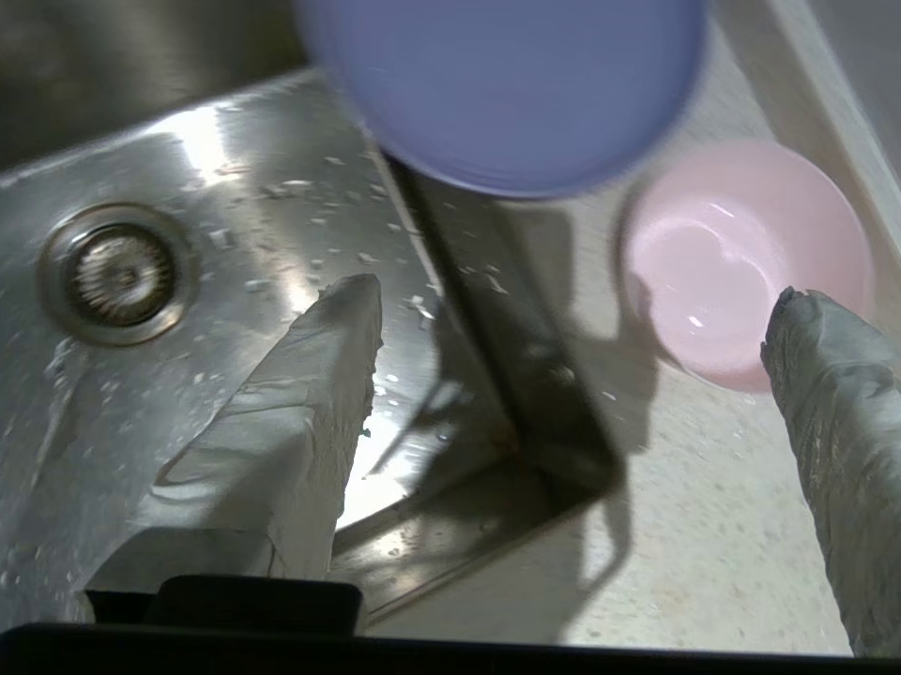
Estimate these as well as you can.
- If only the left half of the picture were kept, would the drain strainer be cropped out?
= no
- If the two vertical halves of the frame changed places, would the drain strainer be found to the left of the centre line?
= no
- Which side should I shove the pale pink bowl @ x=742, y=226 from, left or right, so it slides out of the frame across the closer side edge?
= left
